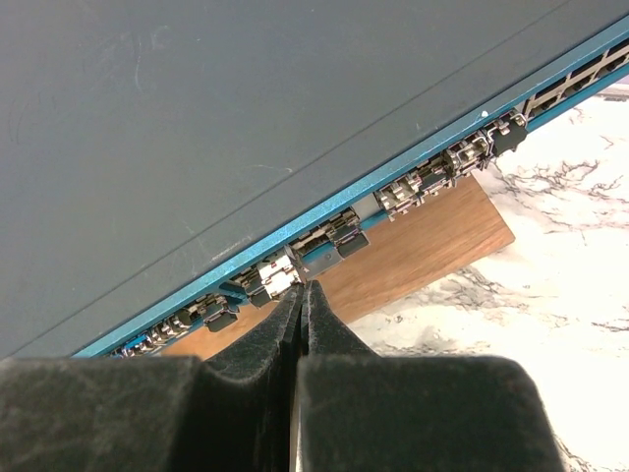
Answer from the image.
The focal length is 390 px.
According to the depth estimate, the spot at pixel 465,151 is 12.1 cm from the camera.
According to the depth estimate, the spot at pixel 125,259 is 15.4 cm from the camera.
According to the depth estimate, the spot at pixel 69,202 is 16.1 cm from the camera.
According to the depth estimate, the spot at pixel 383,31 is 12.7 cm from the camera.
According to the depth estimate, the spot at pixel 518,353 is 36.3 cm from the camera.
